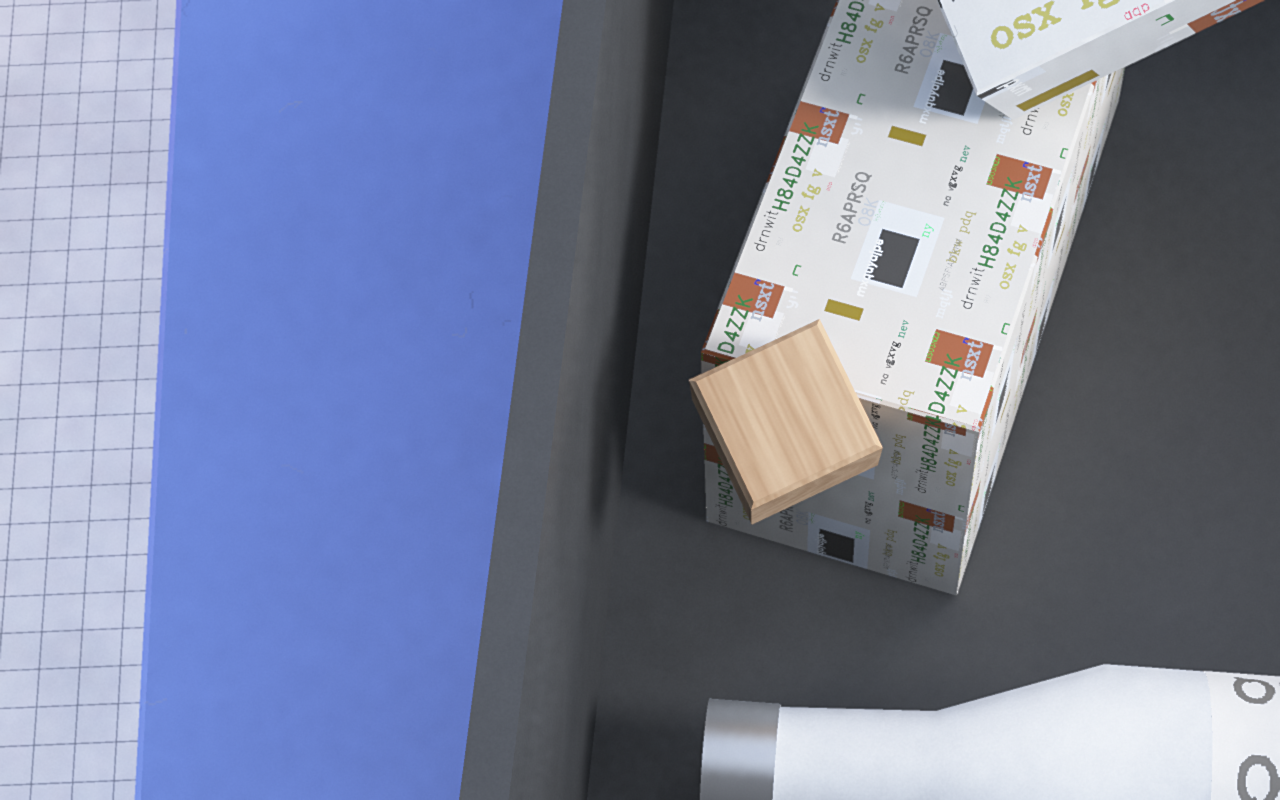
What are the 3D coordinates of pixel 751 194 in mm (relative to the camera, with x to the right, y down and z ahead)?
(31, -57, 830)

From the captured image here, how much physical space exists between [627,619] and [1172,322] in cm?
16.8

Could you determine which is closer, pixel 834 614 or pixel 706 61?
pixel 834 614

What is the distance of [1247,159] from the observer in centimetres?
83.0

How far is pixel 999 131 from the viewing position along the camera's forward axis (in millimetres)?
729

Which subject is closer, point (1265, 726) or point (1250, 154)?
point (1265, 726)

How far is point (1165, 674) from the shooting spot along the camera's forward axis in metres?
0.70

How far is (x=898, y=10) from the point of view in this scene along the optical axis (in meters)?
0.75

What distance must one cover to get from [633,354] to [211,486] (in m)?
0.12

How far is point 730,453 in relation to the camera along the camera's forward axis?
667 millimetres

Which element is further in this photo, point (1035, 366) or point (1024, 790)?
point (1035, 366)

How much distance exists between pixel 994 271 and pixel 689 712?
0.14 meters

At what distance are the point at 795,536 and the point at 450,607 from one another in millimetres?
91

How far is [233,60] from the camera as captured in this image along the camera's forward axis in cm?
86.1

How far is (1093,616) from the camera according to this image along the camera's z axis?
76.7cm

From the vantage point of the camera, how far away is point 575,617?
0.68 metres

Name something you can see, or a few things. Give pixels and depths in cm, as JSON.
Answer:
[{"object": "cube", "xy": [785, 421], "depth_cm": 66.7}]

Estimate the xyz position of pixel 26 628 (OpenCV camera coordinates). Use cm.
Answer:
(-29.5, 11.0, 145.3)
